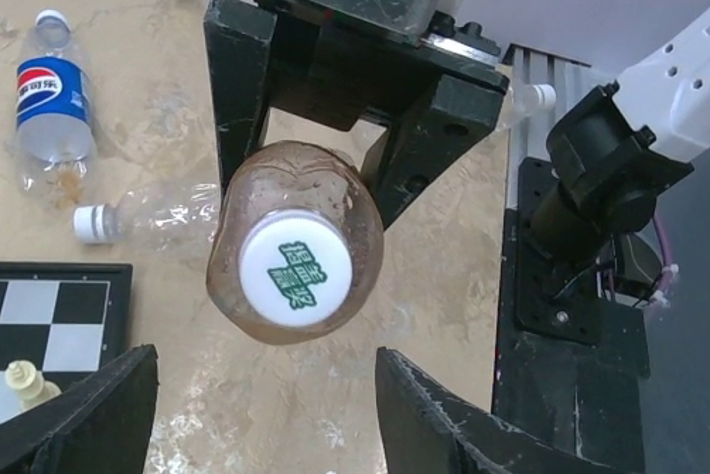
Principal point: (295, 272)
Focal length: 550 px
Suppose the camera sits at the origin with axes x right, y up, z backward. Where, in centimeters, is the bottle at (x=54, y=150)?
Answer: (-19.6, 9.9, -44.8)
